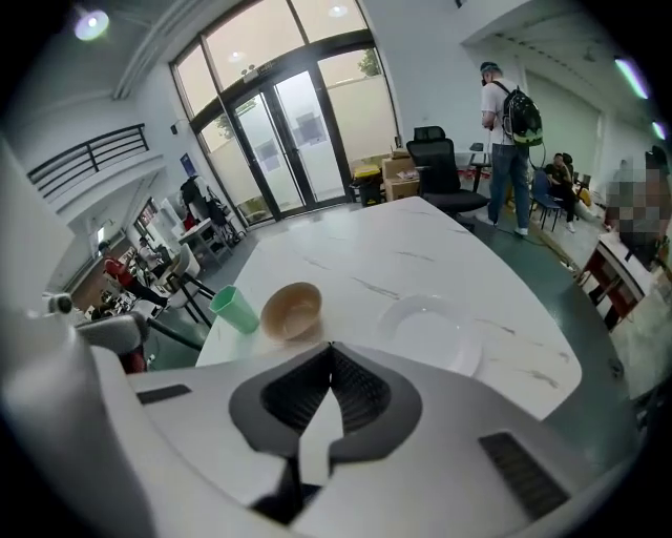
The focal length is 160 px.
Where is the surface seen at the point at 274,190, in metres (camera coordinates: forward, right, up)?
(2.850, -1.161, 1.465)

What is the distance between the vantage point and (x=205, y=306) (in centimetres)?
174.3

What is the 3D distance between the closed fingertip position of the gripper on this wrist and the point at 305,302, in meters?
0.205

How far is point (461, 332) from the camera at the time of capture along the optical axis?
18.8 cm

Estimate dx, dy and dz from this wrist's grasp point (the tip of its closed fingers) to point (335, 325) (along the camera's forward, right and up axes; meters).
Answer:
(0.160, 0.010, -0.052)

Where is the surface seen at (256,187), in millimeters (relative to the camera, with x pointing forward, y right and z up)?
(2821, -1543, 1559)

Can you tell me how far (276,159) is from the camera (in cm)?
243.3

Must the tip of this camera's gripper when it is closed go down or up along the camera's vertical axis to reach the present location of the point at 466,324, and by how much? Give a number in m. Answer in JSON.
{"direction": "down", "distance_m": 0.037}

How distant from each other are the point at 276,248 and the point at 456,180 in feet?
5.974

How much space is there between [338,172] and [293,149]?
0.872m

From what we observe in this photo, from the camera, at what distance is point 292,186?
275.8 cm

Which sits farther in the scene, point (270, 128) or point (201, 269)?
point (201, 269)

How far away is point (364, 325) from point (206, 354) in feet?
1.190

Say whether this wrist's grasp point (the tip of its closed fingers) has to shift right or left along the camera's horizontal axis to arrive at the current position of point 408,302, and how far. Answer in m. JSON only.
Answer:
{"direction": "right", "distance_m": 0.134}

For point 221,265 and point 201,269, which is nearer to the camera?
point 221,265

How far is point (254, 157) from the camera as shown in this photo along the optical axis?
7.928 feet

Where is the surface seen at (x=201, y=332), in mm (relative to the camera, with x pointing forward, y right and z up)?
(1400, -1493, -759)

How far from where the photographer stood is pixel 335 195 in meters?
2.838

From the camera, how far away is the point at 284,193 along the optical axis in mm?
2881

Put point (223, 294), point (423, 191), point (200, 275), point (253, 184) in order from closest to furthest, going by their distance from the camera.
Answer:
point (223, 294), point (423, 191), point (200, 275), point (253, 184)

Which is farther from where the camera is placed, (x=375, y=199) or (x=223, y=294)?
(x=375, y=199)

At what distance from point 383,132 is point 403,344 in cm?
288.2

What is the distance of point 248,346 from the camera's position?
10.89 inches

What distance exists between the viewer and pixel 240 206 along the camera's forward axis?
3.135 m

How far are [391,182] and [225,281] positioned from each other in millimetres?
2614

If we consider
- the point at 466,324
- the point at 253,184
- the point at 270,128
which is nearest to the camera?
the point at 466,324

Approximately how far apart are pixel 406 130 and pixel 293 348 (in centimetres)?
272.6
